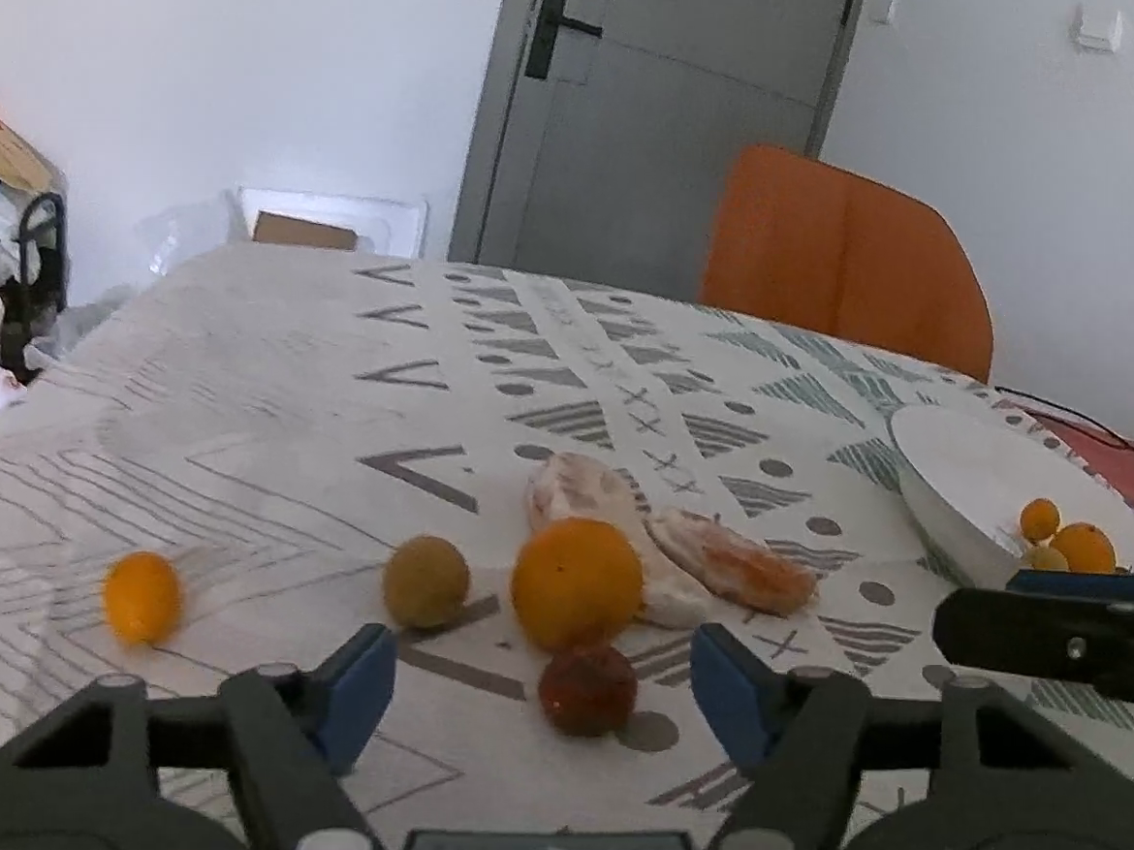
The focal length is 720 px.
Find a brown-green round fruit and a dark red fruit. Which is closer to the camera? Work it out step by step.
Brown-green round fruit: pixel (425, 581), depth ≈ 19.8 cm
Dark red fruit: pixel (586, 689), depth ≈ 17.7 cm
Depths: 17.7 < 19.8
Closer to the camera: dark red fruit
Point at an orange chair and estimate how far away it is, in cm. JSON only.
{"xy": [843, 261], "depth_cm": 87.4}
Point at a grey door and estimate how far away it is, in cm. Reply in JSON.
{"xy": [679, 34], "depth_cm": 149.9}
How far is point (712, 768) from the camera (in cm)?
18.1
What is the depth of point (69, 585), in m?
0.175
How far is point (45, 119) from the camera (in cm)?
129.1
